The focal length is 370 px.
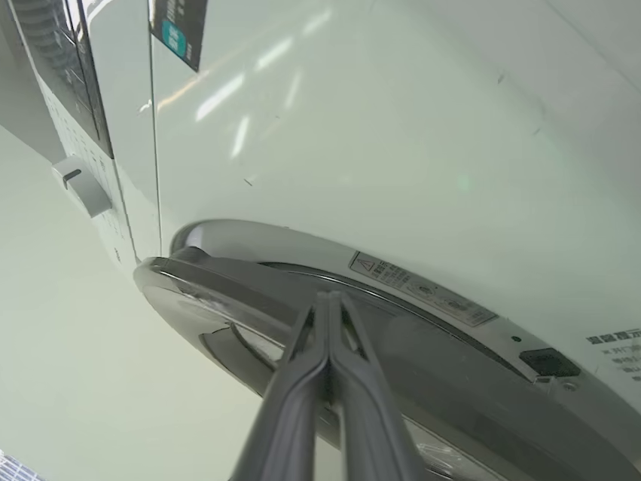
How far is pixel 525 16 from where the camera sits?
87 millimetres

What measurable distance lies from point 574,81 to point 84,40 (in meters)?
0.21

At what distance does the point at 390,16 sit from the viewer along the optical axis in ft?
0.33

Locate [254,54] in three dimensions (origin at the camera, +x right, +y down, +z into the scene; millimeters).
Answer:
(-23, -63, 131)

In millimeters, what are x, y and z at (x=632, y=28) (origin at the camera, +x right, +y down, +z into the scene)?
(65, -44, 78)

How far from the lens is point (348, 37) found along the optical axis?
0.361 ft

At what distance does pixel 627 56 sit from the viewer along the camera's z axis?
82mm

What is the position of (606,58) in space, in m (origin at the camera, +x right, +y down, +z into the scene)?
(0.064, -0.041, 0.084)

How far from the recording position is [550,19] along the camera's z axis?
0.279 feet

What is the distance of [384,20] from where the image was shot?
102mm

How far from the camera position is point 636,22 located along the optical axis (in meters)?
0.08

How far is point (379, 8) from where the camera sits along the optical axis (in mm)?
101

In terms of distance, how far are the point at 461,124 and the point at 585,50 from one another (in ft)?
0.10

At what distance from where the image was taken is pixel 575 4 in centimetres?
8.1
